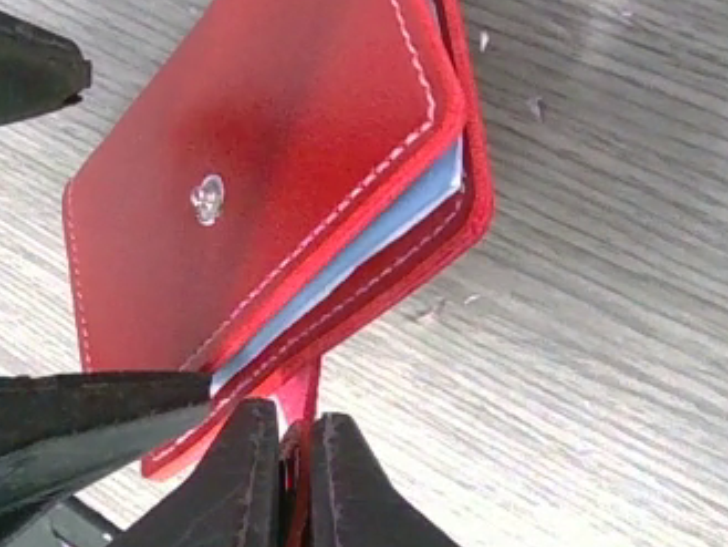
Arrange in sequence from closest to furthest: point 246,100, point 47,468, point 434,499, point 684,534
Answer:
point 47,468, point 246,100, point 684,534, point 434,499

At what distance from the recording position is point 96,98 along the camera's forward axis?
22.1 centimetres

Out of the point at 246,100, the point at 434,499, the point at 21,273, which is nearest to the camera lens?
the point at 246,100

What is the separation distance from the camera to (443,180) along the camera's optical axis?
12.5 cm

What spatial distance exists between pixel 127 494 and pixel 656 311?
0.165 m

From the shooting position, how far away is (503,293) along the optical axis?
0.187 metres

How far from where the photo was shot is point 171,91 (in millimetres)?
179

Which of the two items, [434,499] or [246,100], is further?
[434,499]

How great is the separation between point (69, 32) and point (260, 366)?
111mm

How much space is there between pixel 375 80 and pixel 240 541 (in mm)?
68

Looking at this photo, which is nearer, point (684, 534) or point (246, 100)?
point (246, 100)

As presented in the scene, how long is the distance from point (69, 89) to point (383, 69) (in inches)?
3.01

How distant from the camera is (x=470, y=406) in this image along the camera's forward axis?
201 mm

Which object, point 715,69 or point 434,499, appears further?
point 434,499

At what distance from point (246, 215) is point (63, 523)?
18.3cm

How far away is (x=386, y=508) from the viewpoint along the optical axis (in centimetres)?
10.0

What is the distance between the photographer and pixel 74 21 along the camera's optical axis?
0.711 ft

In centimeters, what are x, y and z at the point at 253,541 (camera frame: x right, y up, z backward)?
(-1.1, -2.5, -8.9)

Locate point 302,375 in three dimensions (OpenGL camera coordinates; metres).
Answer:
(-0.010, -0.016, -0.149)

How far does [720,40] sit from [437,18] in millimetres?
52

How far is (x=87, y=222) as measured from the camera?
197mm

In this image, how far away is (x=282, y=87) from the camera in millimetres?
149

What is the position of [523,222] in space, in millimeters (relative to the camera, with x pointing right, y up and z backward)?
(29, 9, -180)
